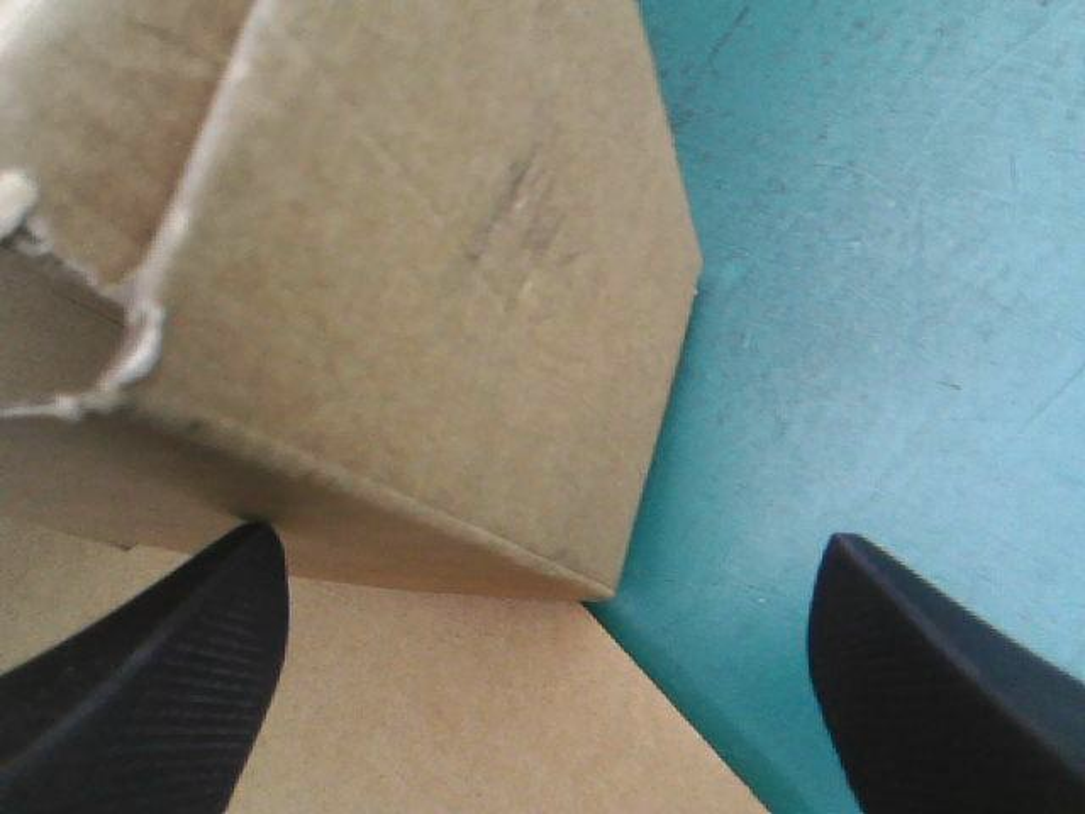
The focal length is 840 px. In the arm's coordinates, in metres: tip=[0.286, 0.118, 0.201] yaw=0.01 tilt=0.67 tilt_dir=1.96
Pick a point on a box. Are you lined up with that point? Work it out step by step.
Box: pixel (348, 263)
Spot straight below the gripper: (663, 590)
Offset right in the picture ≈ -0.012 m
Offset up in the picture ≈ 0.035 m
Picture right, in the arm's axes = (cos(yaw), sin(yaw)) = (cos(0.01), sin(0.01)) = (1.000, 0.010)
Picture up, in the arm's axes = (-sin(yaw), cos(yaw)) = (-0.010, 1.000)
Move = offset right × picture right + offset up × picture up = -0.012 × (1.000, 0.010) + 0.035 × (-0.010, 1.000) = (-0.012, 0.035) m
New position = tip + move = (0.286, 0.118) + (-0.012, 0.035) = (0.274, 0.153) m
Distance to move = √((-0.012)² + 0.035²) = 0.037 m
Lined up (within 0.02 m)? 0.037 ≥ 0.02, so no
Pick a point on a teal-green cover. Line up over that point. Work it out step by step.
Teal-green cover: pixel (879, 382)
Spot straight below the gripper: (663, 590)
Offset right in the picture ≈ 0.062 m
Offset up in the picture ≈ 0.058 m
Picture right, in the arm's axes = (cos(yaw), sin(yaw)) = (cos(0.01), sin(0.01)) = (1.000, 0.010)
Picture up, in the arm's axes = (-sin(yaw), cos(yaw)) = (-0.010, 1.000)
Move = offset right × picture right + offset up × picture up = 0.062 × (1.000, 0.010) + 0.058 × (-0.010, 1.000) = (0.061, 0.059) m
New position = tip + move = (0.286, 0.118) + (0.061, 0.059) = (0.347, 0.177) m
Distance to move = √(0.061² + 0.059²) = 0.085 m
Already lined up (within 0.02 m)? 0.085 ≥ 0.02, so no
